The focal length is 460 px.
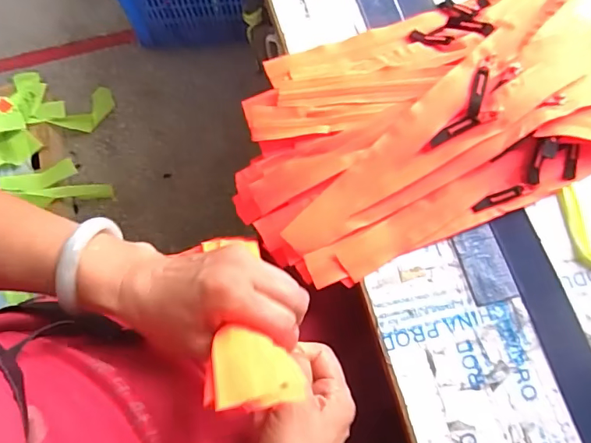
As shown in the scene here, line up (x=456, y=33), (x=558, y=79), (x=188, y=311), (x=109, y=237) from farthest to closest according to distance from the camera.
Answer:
(x=456, y=33), (x=558, y=79), (x=109, y=237), (x=188, y=311)

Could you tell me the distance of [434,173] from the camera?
1.330 feet

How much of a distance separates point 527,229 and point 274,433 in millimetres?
285

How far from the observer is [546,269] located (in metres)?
0.398

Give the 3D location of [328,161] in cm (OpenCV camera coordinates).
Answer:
(3.0, -5.4, 42.0)

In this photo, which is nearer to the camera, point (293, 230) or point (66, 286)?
point (66, 286)

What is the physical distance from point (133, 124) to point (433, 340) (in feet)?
4.077

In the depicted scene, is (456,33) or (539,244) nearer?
(539,244)

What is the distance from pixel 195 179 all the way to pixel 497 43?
976mm

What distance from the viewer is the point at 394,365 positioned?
377 millimetres

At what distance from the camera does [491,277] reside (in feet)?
1.302

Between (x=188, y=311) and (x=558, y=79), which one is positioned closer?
(x=188, y=311)

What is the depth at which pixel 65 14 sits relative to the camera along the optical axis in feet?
5.633

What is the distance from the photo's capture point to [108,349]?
0.335 meters

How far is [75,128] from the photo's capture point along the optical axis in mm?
1320

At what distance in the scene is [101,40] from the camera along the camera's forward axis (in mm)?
1437

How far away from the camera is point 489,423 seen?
1.164 ft

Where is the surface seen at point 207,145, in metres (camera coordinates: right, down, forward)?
(-0.248, -0.214, 1.347)

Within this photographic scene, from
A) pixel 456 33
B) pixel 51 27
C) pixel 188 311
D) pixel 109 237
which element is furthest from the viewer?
pixel 51 27

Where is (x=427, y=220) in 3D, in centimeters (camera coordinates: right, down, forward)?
(11.9, 0.0, 40.9)

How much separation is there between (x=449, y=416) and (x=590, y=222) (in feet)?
0.724

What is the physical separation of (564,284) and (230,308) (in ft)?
0.984

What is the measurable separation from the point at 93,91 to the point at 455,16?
3.961 ft
